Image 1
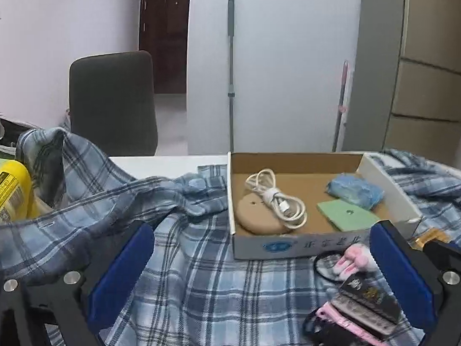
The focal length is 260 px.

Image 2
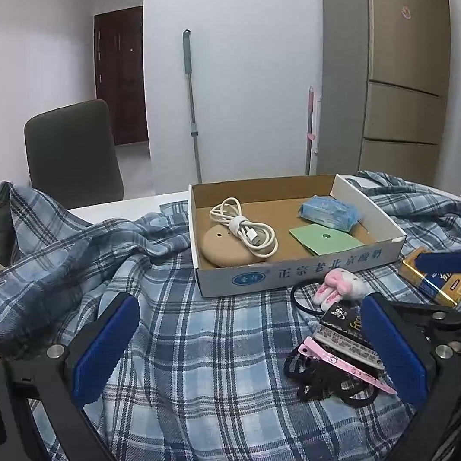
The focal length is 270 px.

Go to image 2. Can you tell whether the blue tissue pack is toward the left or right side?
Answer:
Right.
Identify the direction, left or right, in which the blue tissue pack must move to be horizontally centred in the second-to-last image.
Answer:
Left.
